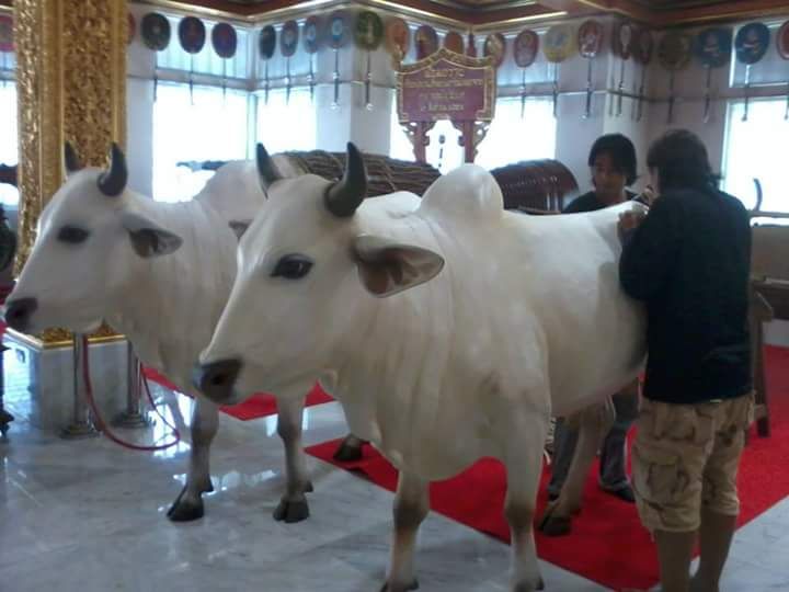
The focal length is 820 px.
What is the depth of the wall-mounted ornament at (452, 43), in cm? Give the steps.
Edge pixels: (454, 30), (454, 52)
Actual span ≈ 24.2 cm
Span in pixels = 52 − 30 = 22 px
Depth = focal length × actual span ÷ span in pixels = 820 × 24.2 ÷ 22 = 902.0 cm
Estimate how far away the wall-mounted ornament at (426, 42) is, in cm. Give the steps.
Edge pixels: (423, 24), (423, 58)
Actual span ≈ 37.4 cm
Span in pixels = 58 − 24 = 34 px
Depth = focal length × actual span ÷ span in pixels = 820 × 37.4 ÷ 34 = 902.0 cm
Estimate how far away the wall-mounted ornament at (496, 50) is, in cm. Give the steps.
Edge pixels: (497, 32), (497, 68)
Actual span ≈ 39.7 cm
Span in pixels = 68 − 32 = 36 px
Depth = focal length × actual span ÷ span in pixels = 820 × 39.7 ÷ 36 = 904.3 cm
